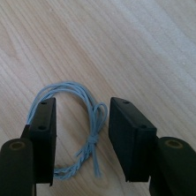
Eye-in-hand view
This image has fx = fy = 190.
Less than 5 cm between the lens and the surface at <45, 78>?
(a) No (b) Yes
a
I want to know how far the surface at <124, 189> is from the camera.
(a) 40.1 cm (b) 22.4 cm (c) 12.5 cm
c
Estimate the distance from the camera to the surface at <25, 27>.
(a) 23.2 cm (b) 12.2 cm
b
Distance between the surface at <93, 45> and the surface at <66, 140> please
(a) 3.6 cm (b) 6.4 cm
b
